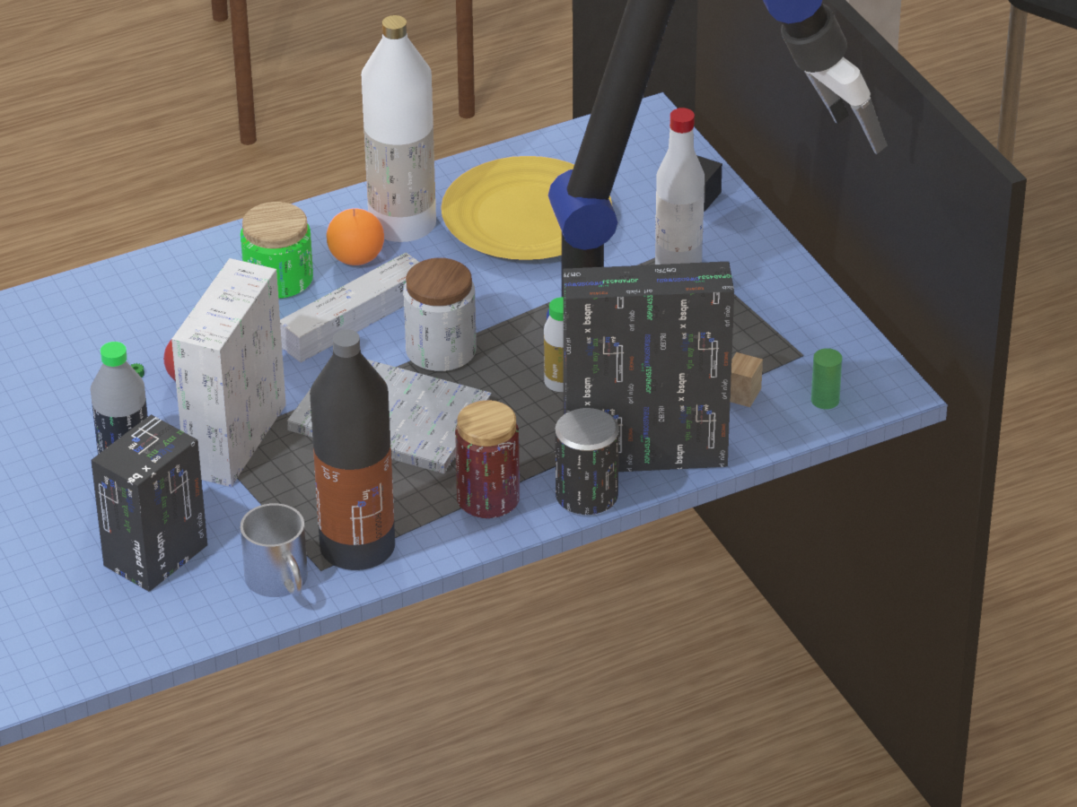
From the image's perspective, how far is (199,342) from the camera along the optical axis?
158.28 inches

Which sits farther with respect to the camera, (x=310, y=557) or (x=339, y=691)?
(x=339, y=691)

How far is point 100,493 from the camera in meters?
3.964

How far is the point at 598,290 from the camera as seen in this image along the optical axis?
3.995m

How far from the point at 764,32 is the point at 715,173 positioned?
0.635ft

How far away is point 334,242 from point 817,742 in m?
1.045

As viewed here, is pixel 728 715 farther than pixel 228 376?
Yes

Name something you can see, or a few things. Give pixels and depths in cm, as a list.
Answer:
- box (231, 368): 405.8 cm
- cylinder (827, 378): 421.8 cm

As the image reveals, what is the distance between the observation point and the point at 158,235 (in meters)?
5.786

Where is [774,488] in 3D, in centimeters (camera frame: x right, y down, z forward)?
(33.5, 12.0, 496.0)

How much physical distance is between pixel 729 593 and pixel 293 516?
1.260 m

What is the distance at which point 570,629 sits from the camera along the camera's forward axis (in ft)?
16.634

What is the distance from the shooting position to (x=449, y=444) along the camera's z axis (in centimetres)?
417.9

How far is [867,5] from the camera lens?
5.772 m

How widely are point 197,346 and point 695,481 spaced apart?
613 mm

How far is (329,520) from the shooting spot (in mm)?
3997

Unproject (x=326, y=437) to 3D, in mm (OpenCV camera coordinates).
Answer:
(-237, 38, 3914)

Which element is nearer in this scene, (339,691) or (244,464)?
(244,464)
